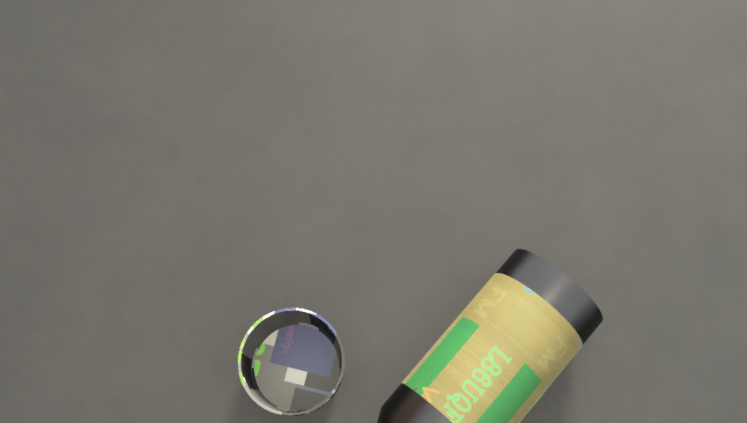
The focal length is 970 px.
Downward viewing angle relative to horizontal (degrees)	76 degrees
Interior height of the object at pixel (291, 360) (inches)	1.2 inches
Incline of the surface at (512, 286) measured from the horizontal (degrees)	38 degrees
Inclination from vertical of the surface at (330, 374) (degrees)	90 degrees
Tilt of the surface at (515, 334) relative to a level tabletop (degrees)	3 degrees
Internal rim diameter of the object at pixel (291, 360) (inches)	1.8 inches
